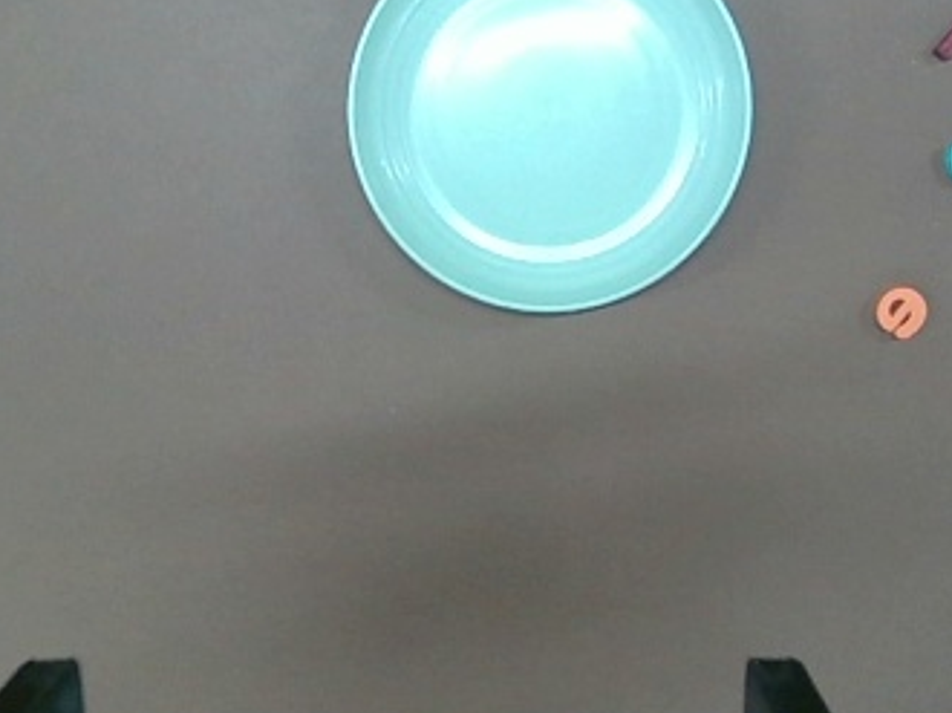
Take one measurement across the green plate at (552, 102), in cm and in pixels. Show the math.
Actual size ≈ 19.6 cm
Edges: (350, 108), (751, 108)
Size in pixels = 751 − 350 = 401 px
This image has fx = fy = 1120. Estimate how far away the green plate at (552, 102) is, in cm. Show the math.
Distance from the camera = focal length × actual size ÷ size in pixels = 1120 × 19.6 ÷ 401 = 54.7 cm
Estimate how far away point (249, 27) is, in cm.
56.8
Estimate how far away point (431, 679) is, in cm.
59.9
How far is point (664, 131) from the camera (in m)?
0.564
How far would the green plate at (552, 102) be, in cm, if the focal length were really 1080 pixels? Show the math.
Distance from the camera = focal length × actual size ÷ size in pixels = 1080 × 19.6 ÷ 401 = 52.8 cm
